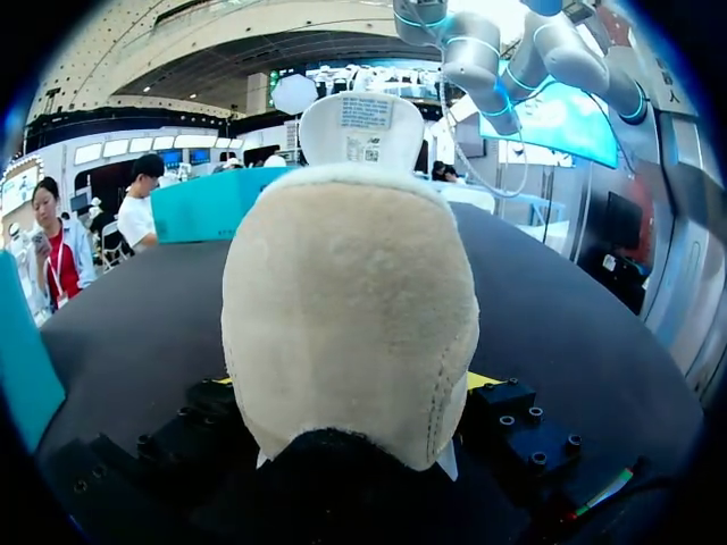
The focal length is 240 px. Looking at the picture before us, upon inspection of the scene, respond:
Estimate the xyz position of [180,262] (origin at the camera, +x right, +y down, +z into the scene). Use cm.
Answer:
(-31.0, -2.6, 32.6)

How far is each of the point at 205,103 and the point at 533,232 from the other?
8734 mm

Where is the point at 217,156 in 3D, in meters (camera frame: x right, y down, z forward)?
(-4.408, -3.755, 5.733)

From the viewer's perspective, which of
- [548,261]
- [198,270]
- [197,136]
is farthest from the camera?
[197,136]

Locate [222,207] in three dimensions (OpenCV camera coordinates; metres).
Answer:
(-0.271, -0.139, 0.399)

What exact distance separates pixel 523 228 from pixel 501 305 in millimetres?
2100

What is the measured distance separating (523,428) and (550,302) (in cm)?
24.0

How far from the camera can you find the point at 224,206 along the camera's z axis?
1.305 ft

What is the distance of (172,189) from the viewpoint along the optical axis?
0.38 meters

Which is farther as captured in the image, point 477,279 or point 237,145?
point 237,145

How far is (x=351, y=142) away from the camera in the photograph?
118 mm

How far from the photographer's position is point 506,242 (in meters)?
0.42

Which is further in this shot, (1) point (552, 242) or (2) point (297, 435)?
(1) point (552, 242)

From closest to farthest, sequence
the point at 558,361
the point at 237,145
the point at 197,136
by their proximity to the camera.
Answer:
the point at 558,361, the point at 197,136, the point at 237,145

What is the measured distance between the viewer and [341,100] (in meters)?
0.11

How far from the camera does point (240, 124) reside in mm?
5726

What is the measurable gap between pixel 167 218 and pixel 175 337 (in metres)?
0.43

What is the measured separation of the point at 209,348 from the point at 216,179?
0.36 meters

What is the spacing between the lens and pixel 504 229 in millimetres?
517

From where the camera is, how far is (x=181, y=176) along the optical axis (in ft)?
14.02

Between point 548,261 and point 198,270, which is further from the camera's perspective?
point 548,261

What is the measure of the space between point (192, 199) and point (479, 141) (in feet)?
20.23

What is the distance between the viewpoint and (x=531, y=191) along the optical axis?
9.863 ft
